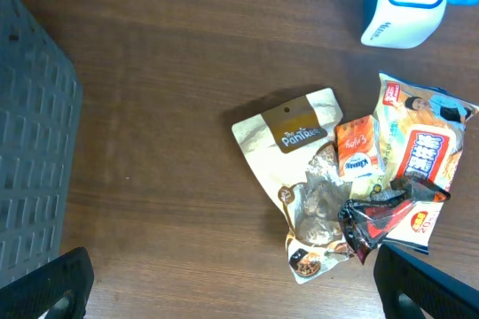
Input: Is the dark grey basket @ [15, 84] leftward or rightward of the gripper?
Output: left
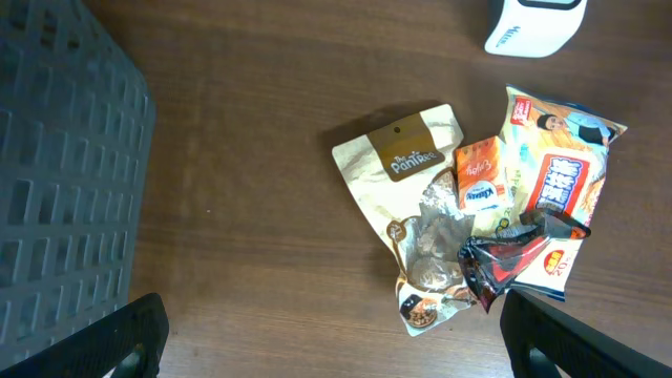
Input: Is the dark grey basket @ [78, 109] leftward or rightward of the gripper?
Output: left
